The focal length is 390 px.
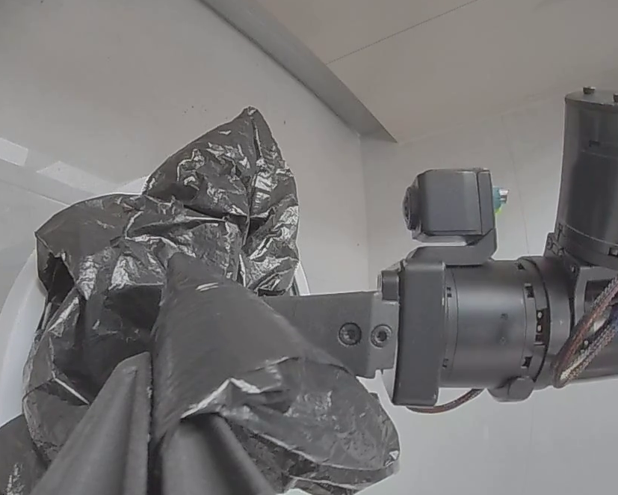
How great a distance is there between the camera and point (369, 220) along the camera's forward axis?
112.8 centimetres

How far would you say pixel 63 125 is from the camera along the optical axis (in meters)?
0.36

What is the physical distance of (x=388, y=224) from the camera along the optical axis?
1.10m

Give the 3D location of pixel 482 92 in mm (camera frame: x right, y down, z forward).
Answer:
(416, -326, 870)

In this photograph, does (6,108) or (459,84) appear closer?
(6,108)

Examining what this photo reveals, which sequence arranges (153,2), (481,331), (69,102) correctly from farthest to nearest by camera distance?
1. (153,2)
2. (69,102)
3. (481,331)

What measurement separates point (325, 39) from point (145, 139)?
0.41 meters

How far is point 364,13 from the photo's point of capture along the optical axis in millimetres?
626

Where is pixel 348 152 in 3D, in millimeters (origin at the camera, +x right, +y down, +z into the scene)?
(115, -253, 1087)

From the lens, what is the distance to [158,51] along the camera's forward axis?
504 mm

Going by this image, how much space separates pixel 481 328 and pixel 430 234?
46 mm

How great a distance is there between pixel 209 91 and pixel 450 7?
0.45 m

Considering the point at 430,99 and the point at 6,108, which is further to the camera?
the point at 430,99

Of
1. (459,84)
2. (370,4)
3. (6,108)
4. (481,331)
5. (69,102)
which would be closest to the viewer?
(481,331)

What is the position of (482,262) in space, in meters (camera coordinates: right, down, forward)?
(0.076, 0.008, 0.178)

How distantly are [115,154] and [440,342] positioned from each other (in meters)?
0.43

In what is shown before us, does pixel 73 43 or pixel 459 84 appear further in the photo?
pixel 459 84

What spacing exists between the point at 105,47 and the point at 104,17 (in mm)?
51

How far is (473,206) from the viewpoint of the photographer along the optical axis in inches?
7.12

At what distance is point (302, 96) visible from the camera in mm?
897

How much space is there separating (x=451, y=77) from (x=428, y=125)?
207 millimetres

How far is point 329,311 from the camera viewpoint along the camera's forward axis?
136 millimetres

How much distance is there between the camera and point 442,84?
2.769 ft
